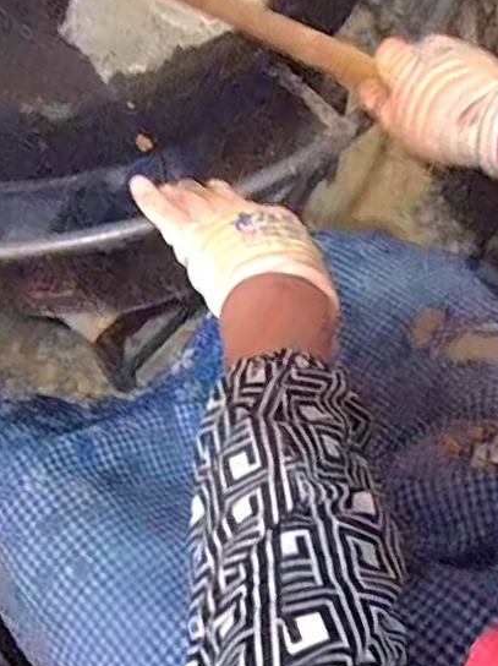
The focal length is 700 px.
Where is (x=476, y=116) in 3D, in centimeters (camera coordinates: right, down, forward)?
(14.2, -13.4, 44.0)

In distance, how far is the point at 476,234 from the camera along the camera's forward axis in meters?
1.059

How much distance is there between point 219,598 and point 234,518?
3.2 cm

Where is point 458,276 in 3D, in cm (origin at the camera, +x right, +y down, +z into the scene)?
(16.1, -4.4, 54.0)

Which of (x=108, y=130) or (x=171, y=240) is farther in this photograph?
(x=108, y=130)

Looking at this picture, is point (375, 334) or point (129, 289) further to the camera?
point (129, 289)

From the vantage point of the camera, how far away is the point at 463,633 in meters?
0.333

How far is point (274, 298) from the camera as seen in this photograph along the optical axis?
0.399m

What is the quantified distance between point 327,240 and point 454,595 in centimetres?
32.5

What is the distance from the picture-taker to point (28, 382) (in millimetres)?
1000

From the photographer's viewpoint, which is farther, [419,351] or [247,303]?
[419,351]

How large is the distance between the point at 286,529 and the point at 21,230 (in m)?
0.472

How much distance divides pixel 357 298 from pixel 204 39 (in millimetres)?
237

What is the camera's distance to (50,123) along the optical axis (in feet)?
1.738

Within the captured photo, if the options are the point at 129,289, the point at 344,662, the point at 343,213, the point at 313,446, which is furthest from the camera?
the point at 343,213

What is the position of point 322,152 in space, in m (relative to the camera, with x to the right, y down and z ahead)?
(0.056, -0.138, 0.540)

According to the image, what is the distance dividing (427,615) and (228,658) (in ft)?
0.494

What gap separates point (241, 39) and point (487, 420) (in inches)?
13.53

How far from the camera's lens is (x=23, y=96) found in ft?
1.719

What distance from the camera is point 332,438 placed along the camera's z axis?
1.036ft

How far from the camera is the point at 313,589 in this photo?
249mm

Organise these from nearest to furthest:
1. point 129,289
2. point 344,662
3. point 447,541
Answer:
point 344,662 → point 447,541 → point 129,289

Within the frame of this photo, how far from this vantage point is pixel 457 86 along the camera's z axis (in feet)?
1.497
